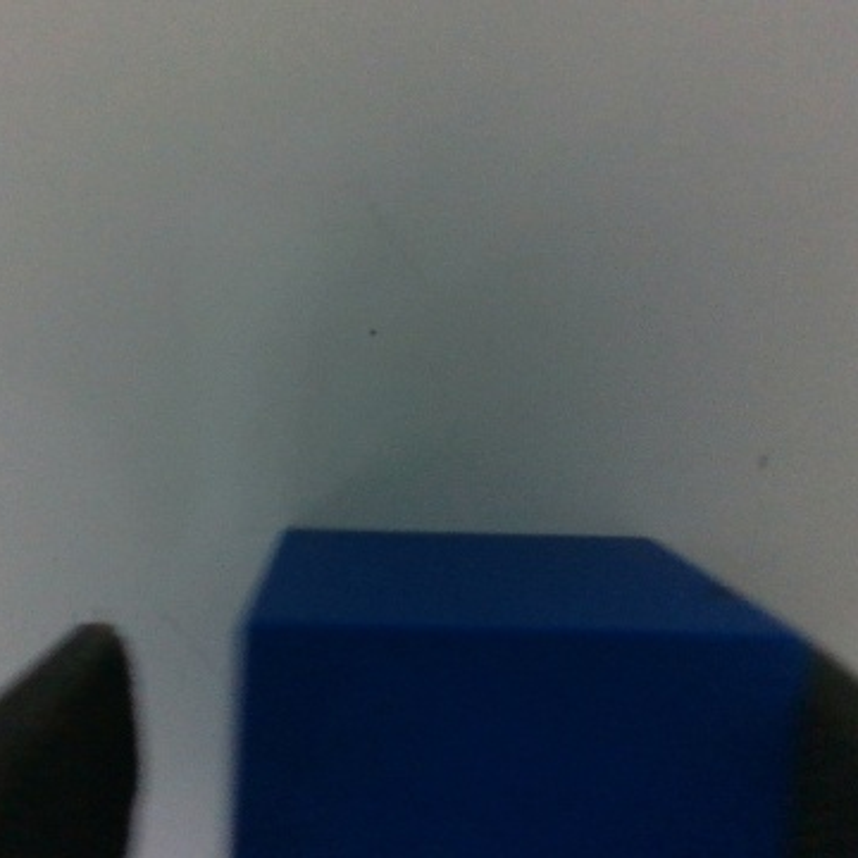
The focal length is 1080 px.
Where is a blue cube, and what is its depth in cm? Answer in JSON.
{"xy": [523, 694], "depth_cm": 10.6}
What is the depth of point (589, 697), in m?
0.106
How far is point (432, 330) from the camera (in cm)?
15.8
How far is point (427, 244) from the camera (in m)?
0.158
